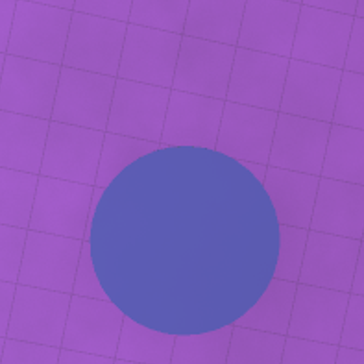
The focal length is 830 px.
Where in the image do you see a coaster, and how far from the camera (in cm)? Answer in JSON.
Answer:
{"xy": [185, 241], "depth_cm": 40.4}

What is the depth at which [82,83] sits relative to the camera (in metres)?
0.40

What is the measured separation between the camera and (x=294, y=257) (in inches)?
16.14

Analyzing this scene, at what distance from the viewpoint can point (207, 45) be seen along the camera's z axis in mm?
402

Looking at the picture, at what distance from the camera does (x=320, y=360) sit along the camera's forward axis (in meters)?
0.41

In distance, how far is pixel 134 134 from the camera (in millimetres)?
404

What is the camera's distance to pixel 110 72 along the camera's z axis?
40.2 centimetres
